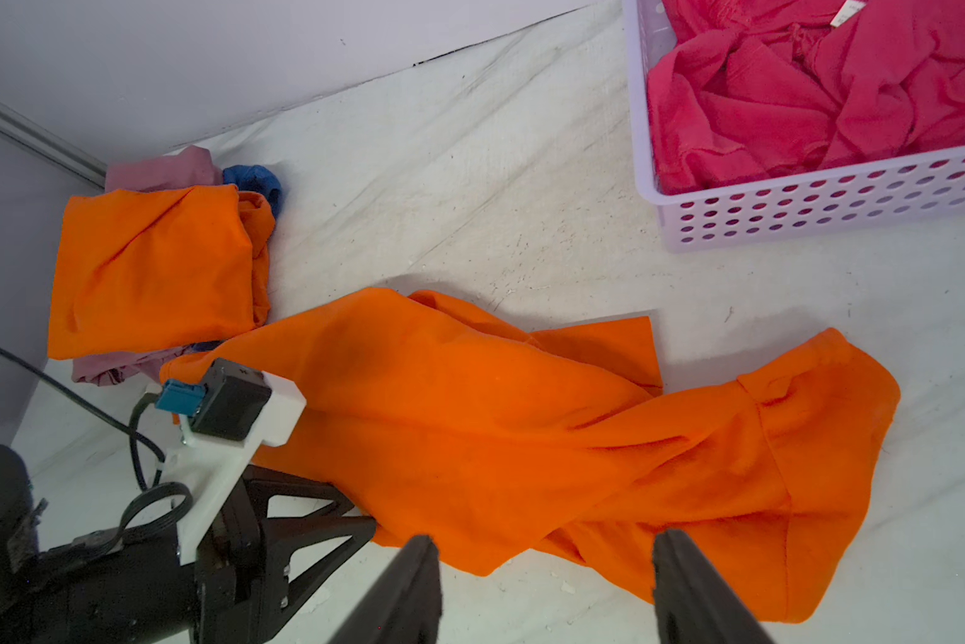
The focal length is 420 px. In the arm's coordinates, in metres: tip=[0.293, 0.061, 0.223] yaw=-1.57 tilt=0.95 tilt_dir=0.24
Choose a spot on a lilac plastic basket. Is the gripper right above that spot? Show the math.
Lilac plastic basket: at (816, 204)
Spot straight below the gripper: (645, 541)
Offset right in the picture ~ 0.129 m
Offset up in the picture ~ 0.182 m
Picture right, in the arm's axes = (cos(yaw), sin(yaw)) = (cos(-1.57), sin(-1.57)) = (0.001, -1.000)
Picture up, in the arm's axes = (-sin(yaw), cos(yaw)) = (1.000, 0.001)
Move = offset right * picture right + offset up * picture up = 0.129 * (0.001, -1.000) + 0.182 * (1.000, 0.001) = (0.182, -0.129) m
Target = tip + move = (0.293, 0.061) + (0.182, -0.129) = (0.475, -0.068) m
Distance to move = sqrt(0.182**2 + (-0.129)**2) = 0.223 m
Lined up (within 0.02 m)? 0.223 >= 0.02, so no
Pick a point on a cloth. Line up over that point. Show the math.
Cloth: at (505, 441)
Spot straight below the gripper: (645, 541)
Offset right in the picture ~ -0.092 m
Offset up in the picture ~ 0.059 m
Picture right, in the arm's axes = (cos(yaw), sin(yaw)) = (cos(-1.57), sin(-1.57)) = (0.001, -1.000)
Picture up, in the arm's axes = (-sin(yaw), cos(yaw)) = (1.000, 0.001)
Move = offset right * picture right + offset up * picture up = -0.092 * (0.001, -1.000) + 0.059 * (1.000, 0.001) = (0.059, 0.092) m
Target = tip + move = (0.293, 0.061) + (0.059, 0.092) = (0.352, 0.153) m
Distance to move = sqrt(0.059**2 + 0.092**2) = 0.109 m
Lined up already (within 0.02 m)? 0.109 >= 0.02, so no
